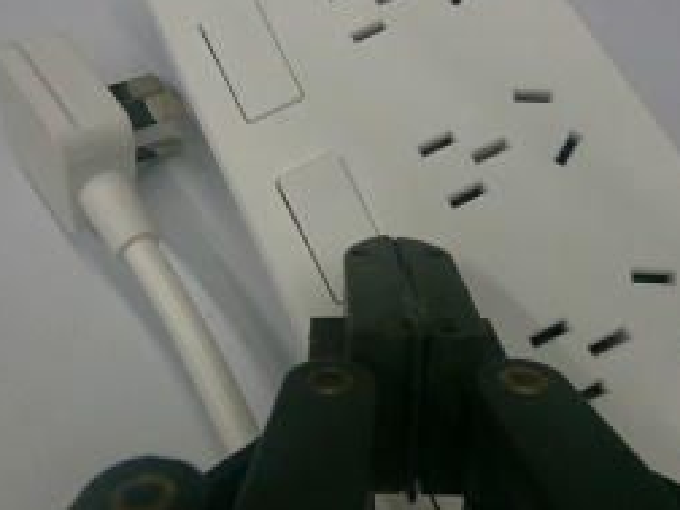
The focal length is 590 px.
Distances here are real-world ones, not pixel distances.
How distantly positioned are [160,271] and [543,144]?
81mm

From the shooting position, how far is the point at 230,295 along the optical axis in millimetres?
139

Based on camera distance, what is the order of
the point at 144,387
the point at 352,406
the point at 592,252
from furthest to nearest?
the point at 144,387
the point at 592,252
the point at 352,406

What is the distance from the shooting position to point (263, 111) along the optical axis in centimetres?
12.4

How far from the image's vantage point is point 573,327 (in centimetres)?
10.7

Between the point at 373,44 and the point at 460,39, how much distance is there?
19 mm

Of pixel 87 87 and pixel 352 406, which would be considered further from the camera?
pixel 87 87

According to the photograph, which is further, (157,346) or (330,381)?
(157,346)

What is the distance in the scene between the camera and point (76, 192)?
12.2 cm

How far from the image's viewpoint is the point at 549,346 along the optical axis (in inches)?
4.18

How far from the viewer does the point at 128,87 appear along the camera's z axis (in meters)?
0.144

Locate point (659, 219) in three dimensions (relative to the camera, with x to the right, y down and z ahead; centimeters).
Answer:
(6.1, -0.7, 11.1)

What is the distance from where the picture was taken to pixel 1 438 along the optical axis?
13.4 cm

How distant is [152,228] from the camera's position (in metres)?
0.121

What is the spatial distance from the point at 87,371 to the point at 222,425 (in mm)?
46

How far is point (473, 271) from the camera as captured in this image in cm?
11.1

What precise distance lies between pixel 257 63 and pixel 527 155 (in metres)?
0.060

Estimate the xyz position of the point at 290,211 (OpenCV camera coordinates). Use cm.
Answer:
(-1.0, -0.9, 11.8)

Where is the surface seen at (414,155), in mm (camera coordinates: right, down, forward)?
(15, -20, 119)

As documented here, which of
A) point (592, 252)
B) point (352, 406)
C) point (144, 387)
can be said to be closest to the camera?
point (352, 406)

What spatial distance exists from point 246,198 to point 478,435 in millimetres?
71

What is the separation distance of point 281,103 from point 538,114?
53mm

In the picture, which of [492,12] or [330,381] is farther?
[492,12]
